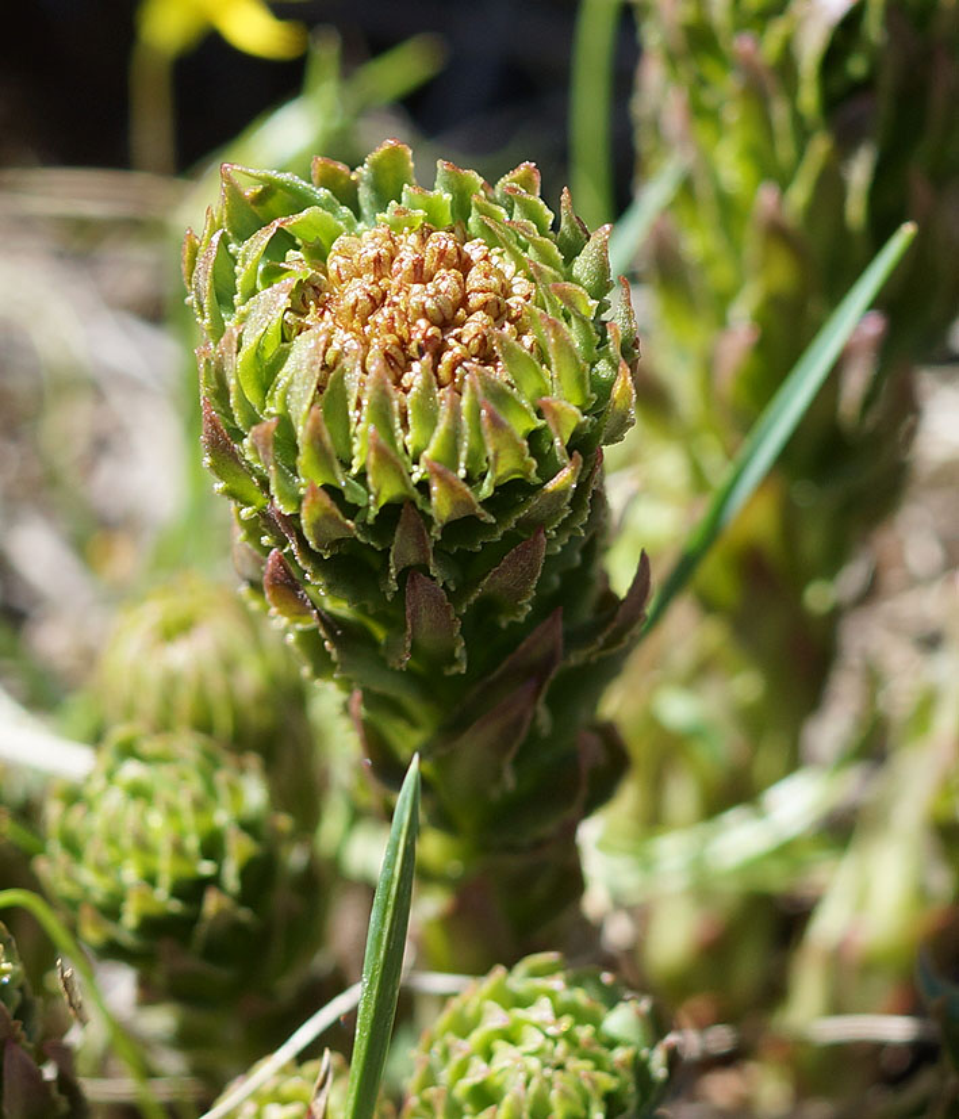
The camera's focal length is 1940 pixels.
**Question:** need distance the green fleshy leaf located at (779,417) to the rhodiola linearifolia specimen located at (428,471)
**Answer:** 0.049 m

**Question:** What's the camera depth reading for the green fleshy leaf located at (779,417)?
**Answer:** 0.146 m

